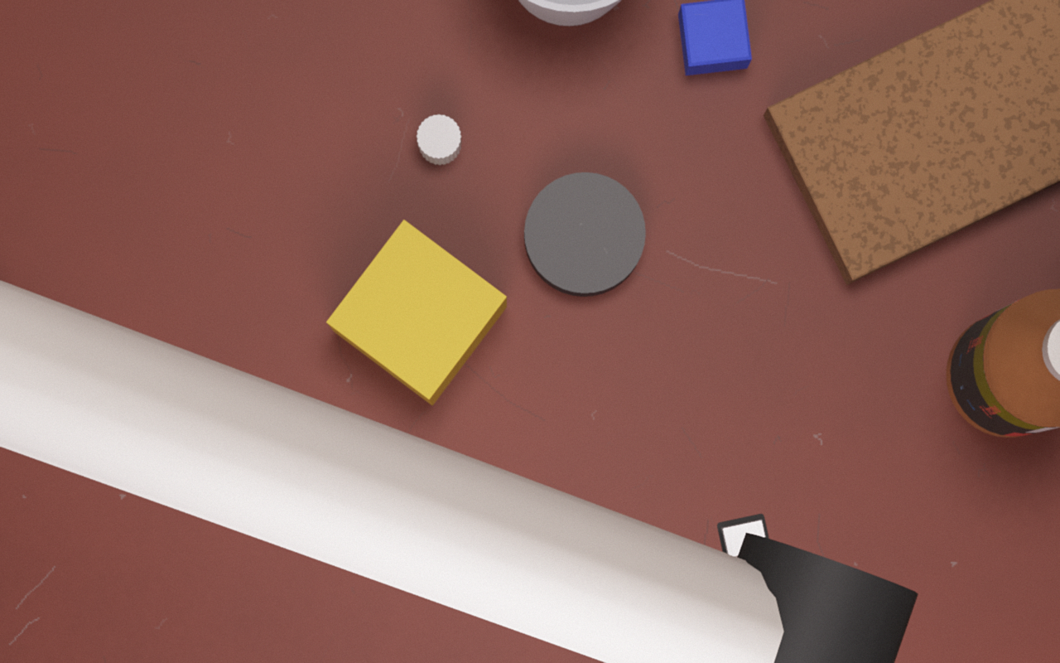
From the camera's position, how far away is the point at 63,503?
142.5cm

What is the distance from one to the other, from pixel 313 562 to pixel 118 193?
0.200 m

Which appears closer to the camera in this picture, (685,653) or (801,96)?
(685,653)

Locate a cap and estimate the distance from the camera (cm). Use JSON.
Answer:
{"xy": [439, 139], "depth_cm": 141.4}

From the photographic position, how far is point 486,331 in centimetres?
141.9

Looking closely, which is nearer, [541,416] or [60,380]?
[60,380]

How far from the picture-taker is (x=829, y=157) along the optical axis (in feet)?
4.630

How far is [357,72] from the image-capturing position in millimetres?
1441

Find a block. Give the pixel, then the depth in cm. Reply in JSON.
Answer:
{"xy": [417, 312], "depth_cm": 137.3}

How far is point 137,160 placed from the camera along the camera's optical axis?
143.7cm

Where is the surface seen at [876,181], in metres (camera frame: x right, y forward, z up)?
(0.163, 1.411, 0.070)

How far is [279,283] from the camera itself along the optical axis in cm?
143.3

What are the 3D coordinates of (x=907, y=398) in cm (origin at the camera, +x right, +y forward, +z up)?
(18.0, 143.1, -3.2)

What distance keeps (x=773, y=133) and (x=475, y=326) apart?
18.0 cm

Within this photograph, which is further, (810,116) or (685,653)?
(810,116)

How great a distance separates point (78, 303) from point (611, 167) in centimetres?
26.4

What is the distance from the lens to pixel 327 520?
905 millimetres

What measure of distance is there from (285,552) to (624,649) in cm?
50.1

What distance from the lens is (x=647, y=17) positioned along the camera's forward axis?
1.444 meters
